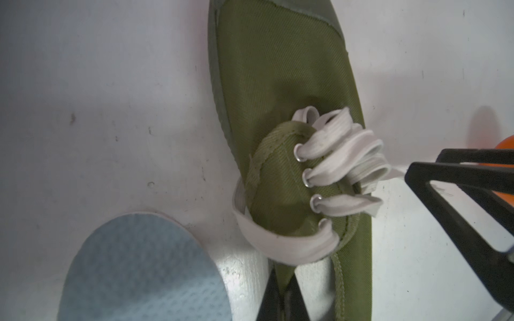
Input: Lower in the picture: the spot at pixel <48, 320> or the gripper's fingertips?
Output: the spot at pixel <48, 320>
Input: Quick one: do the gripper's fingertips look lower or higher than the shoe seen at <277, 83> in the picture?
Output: lower
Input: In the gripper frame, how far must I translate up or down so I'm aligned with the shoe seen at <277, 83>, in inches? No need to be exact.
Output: up: 3 in
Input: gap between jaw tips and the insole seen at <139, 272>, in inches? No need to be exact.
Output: 3 in
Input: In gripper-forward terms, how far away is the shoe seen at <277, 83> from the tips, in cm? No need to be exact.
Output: 5 cm
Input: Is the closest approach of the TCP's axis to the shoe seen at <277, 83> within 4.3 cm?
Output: no
